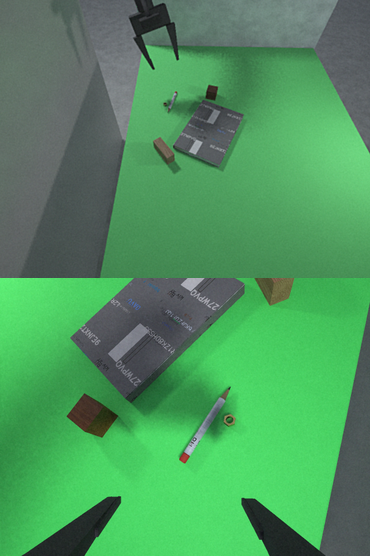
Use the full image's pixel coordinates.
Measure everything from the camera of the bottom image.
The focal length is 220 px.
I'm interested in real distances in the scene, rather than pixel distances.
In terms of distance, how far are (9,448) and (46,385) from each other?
0.110m

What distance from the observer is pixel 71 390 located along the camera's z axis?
0.335 meters

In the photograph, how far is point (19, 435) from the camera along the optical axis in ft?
1.091

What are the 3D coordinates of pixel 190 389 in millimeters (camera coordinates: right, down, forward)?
(7, -36, 290)

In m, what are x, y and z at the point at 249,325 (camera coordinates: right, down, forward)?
(0.088, -0.125, 0.298)

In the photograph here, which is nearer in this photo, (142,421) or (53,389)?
(142,421)

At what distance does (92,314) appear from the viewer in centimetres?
37.3

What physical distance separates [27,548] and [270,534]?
31.8 cm

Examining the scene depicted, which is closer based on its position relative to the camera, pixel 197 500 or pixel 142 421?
pixel 197 500

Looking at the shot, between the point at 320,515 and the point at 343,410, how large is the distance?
115mm

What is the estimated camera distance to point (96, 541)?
26.0 centimetres

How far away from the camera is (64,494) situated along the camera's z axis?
11.30 inches

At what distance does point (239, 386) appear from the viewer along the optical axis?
10.85 inches

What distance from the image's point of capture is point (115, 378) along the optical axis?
0.302 m

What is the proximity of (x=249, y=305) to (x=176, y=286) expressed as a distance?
11.3cm

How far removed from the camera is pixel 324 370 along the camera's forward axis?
0.845 feet

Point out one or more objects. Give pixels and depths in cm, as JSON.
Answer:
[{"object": "pen", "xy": [204, 427], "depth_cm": 26.1}, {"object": "book", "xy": [152, 326], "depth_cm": 31.3}, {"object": "nut", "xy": [227, 417], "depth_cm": 26.2}, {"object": "cube", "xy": [92, 416], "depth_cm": 26.8}]

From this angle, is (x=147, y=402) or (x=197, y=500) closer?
(x=197, y=500)
